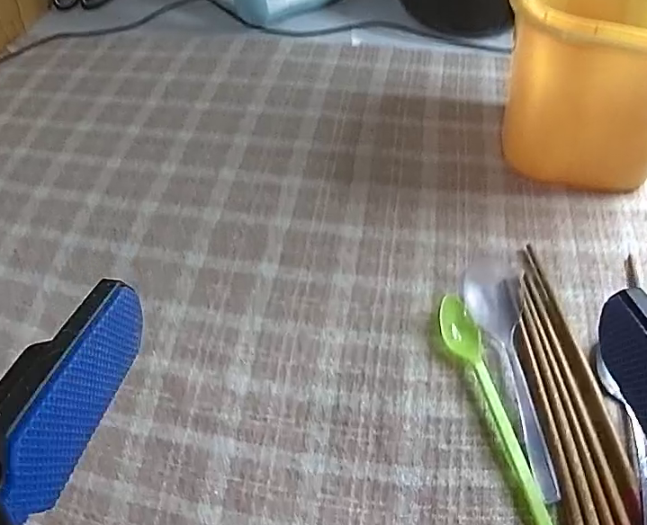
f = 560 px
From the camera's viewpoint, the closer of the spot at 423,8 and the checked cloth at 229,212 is the checked cloth at 229,212.
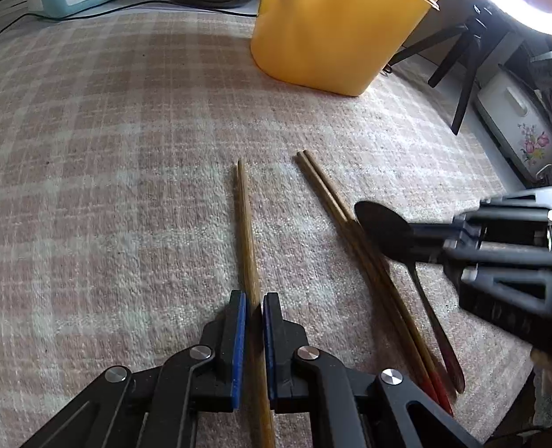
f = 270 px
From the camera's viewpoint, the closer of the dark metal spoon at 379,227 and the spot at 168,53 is the dark metal spoon at 379,227.
